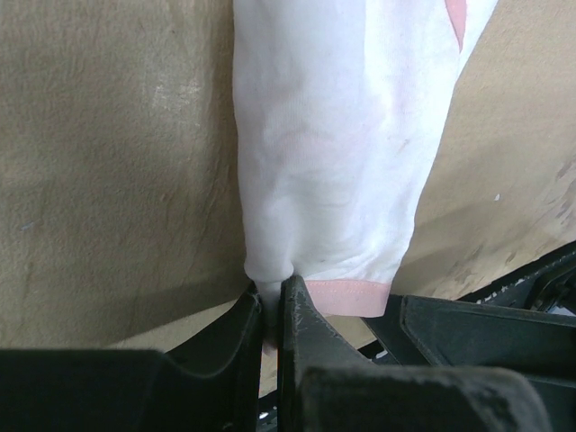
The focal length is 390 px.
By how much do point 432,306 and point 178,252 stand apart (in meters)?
0.096

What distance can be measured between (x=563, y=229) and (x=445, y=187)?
9.76 inches

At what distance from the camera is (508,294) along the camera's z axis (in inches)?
14.04

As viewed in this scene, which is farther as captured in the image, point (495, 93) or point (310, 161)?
point (495, 93)

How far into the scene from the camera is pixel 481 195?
21.4 centimetres

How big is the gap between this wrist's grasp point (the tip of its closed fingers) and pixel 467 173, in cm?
11.4

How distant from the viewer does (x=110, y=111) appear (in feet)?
0.290

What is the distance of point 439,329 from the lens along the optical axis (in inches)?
5.77

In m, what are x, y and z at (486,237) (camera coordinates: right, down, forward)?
(0.133, 0.014, 0.254)

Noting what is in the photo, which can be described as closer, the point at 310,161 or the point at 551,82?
the point at 310,161

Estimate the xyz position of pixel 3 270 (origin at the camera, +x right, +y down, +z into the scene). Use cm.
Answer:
(-6.9, 1.3, 9.5)

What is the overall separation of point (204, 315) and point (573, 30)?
0.205 meters

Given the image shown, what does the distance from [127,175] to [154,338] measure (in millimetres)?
66

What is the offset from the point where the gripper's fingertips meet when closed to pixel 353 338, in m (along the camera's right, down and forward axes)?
(0.041, 0.046, 0.078)

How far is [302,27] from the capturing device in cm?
9.1

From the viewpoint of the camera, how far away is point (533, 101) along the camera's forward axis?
0.617 ft

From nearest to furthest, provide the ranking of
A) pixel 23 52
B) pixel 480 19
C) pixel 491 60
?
pixel 23 52
pixel 480 19
pixel 491 60

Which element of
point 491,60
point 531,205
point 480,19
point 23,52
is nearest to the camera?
point 23,52

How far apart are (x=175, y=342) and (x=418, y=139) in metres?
0.114

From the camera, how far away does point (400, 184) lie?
13.7cm

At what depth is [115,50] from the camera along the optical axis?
8.2 cm

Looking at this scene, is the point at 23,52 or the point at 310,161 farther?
the point at 310,161

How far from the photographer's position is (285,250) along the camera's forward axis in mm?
127

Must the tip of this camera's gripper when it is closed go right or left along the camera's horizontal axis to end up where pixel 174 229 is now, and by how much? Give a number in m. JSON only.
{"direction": "left", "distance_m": 0.031}

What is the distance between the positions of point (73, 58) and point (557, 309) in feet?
1.797

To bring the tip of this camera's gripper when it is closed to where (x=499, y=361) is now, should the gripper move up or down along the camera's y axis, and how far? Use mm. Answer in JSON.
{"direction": "down", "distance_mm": 30}

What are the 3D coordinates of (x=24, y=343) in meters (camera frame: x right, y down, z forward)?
(-0.074, 0.036, 0.110)
